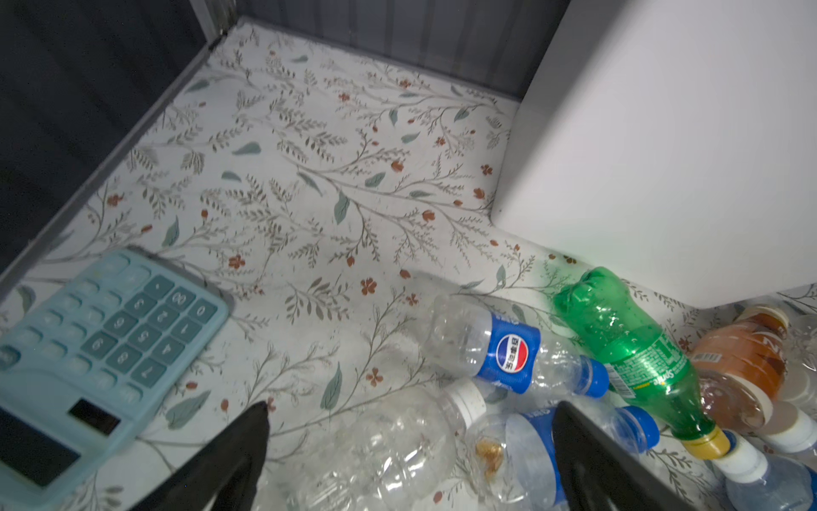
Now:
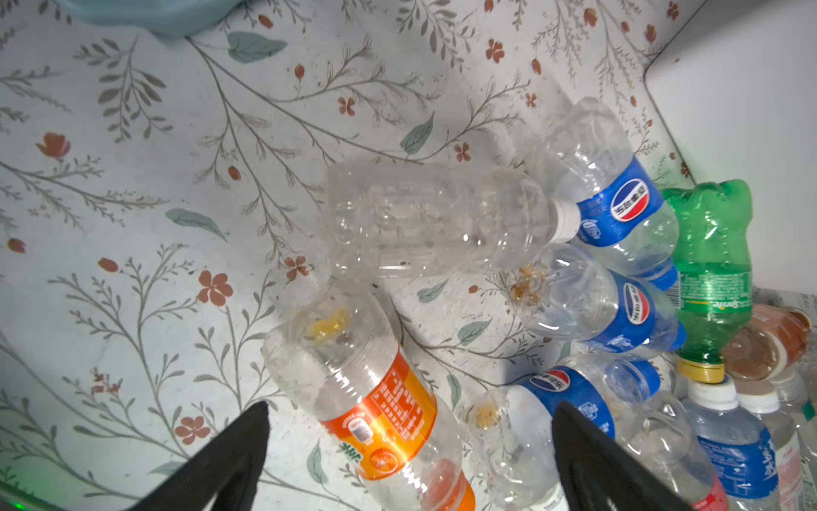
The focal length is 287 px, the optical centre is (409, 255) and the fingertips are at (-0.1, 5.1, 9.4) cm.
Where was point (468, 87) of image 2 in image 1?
[358, 325]
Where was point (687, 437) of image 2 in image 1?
out of view
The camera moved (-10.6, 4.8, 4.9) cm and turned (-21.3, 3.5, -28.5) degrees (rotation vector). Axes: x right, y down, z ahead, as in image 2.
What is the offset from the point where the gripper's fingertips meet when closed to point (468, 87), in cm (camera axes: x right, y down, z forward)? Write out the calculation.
Match in image 1: (358, 325)
Lens distortion: small
Corrected for the turn = (358, 325) rotated by (21.3, -3.5, 28.5) degrees = (339, 184)
Parallax in x = 339 − 468 = -129 px
Pixels from centre = 339 − 409 = -70 px
Depth = (focal length × move right − pixels from centre × move ahead) / parallax = (287 × (-10.6) − (-70) × 4.9) / (-129) = (-3042.2 − (-343)) / (-129) = -2699.2 / (-129) = 20.9 cm
Right of the camera ≈ 4.3 cm
Down from the camera ≈ -11.4 cm
From the fingertips = (right, down, depth) − fingertips = (4.3, -11.4, 20.9) − (-0.1, 5.1, 9.4) = (4.4, -16.5, 11.5) cm
Is that point where the fingertips would close? no
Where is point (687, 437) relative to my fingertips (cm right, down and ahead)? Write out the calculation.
Match in image 1: out of view, so can't triangulate
Depth by eye ≈ 21.3 cm
Right of the camera ≈ 20.7 cm
Down from the camera ≈ 12.7 cm
From the fingertips = (right, down, depth) − fingertips = (20.7, 12.7, 21.3) − (-0.1, 5.1, 9.4) = (20.8, 7.6, 11.9) cm
Is that point where the fingertips would close? no
